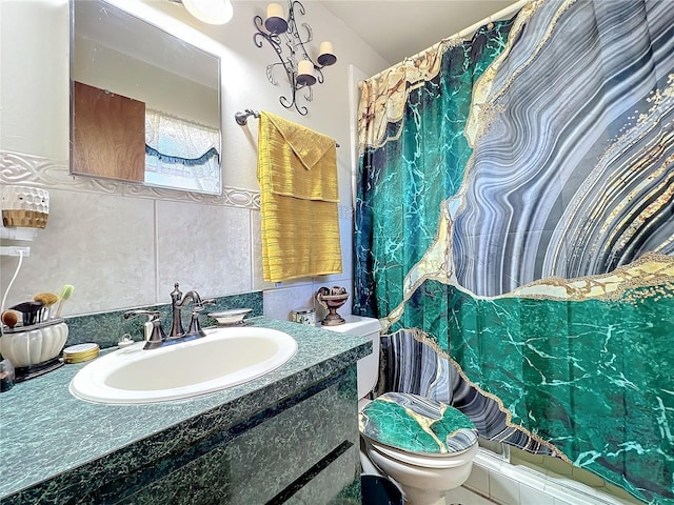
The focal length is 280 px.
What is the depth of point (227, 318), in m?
0.958
